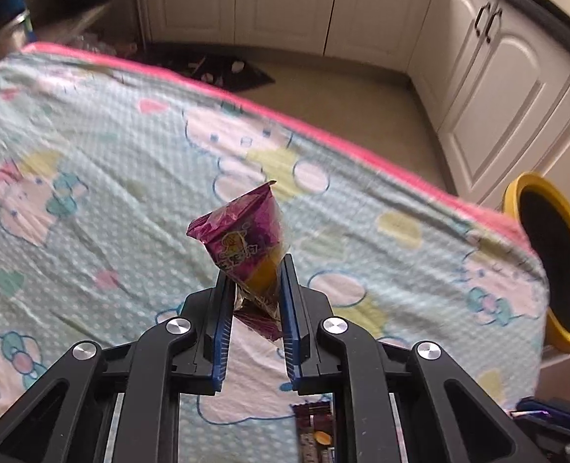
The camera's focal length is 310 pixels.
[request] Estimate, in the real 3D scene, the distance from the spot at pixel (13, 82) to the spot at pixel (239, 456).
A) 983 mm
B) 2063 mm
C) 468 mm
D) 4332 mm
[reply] C
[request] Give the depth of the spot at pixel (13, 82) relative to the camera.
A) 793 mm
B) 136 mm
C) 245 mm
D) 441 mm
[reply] C
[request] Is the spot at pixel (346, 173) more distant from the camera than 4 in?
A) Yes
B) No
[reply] A
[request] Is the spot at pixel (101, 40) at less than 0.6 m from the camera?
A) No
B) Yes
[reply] A
